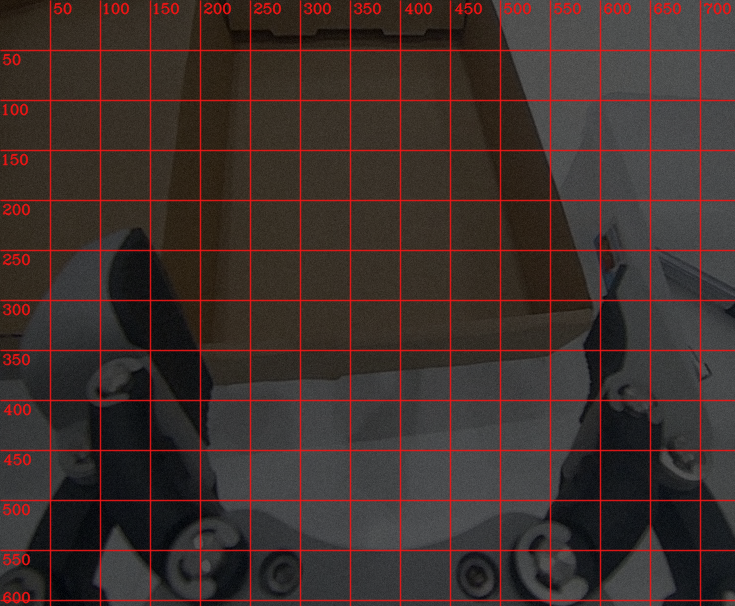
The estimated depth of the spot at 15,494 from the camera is 249 mm.
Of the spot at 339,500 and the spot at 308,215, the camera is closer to the spot at 339,500.
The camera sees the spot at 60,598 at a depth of 72 mm.
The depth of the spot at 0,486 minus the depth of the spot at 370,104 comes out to -104 mm.
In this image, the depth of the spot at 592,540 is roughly 70 mm.
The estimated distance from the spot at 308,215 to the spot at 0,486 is 230 mm.
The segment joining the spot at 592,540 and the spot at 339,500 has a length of 217 mm.
